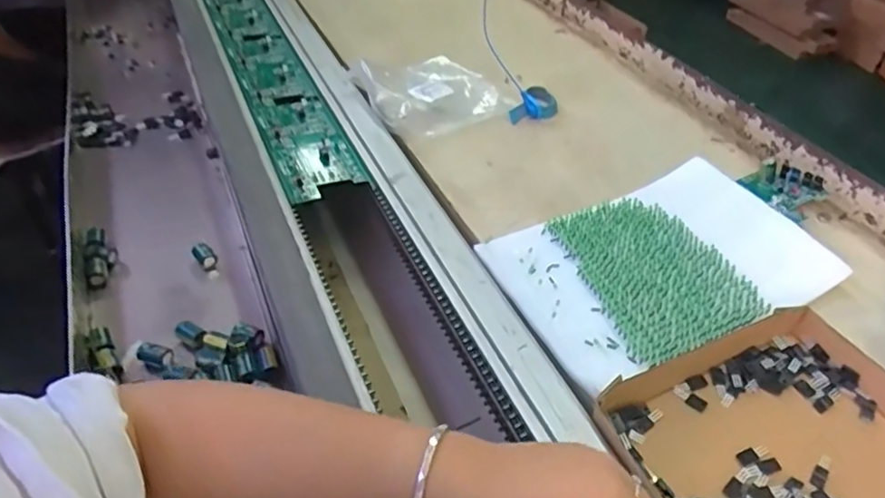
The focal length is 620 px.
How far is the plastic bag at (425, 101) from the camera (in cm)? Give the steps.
Opposite edges: (369, 103), (517, 96)
Actual size ≈ 20.5 cm
Apparent size = sqrt((517 - 369)^2 + (103 - 96)^2) = 148 px
Depth = focal length * actual size / apparent size = 620 * 20.5 / 148 = 85.9 cm
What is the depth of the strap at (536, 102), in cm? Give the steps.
Opposite edges: (508, 111), (557, 111)
Actual size ≈ 6.6 cm
Apparent size = 557 - 508 = 49 px
Depth = focal length * actual size / apparent size = 620 * 6.6 / 49 = 83.5 cm
